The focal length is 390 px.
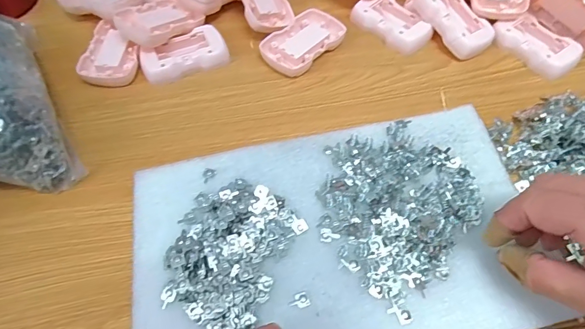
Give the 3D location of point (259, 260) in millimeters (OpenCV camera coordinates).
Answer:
(-24, 69, 279)

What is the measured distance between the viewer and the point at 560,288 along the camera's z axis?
223 mm

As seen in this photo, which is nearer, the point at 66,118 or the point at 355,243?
the point at 355,243

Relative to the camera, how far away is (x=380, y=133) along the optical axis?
1.116 feet

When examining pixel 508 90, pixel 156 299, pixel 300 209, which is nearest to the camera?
pixel 156 299

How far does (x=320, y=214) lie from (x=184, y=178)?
4.52 inches

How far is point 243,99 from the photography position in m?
0.379

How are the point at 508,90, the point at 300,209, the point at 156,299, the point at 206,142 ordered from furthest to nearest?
the point at 508,90
the point at 206,142
the point at 300,209
the point at 156,299

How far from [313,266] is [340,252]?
22 mm

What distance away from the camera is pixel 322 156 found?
0.329m

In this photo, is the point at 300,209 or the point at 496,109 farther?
the point at 496,109

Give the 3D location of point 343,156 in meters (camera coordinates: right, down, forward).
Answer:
(0.043, -0.007, 0.328)

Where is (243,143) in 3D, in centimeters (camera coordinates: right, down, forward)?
(-4.3, -1.9, 34.5)

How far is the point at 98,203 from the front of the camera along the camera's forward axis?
1.061 feet

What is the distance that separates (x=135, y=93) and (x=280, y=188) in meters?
0.185

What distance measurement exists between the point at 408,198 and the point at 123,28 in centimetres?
31.4

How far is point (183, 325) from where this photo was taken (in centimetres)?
25.8

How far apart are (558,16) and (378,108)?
0.226 m

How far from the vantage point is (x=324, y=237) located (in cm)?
28.9

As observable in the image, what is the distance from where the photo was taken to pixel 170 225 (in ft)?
0.973

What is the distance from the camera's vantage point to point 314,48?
15.67 inches

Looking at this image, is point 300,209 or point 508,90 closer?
point 300,209

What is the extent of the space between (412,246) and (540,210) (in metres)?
0.085
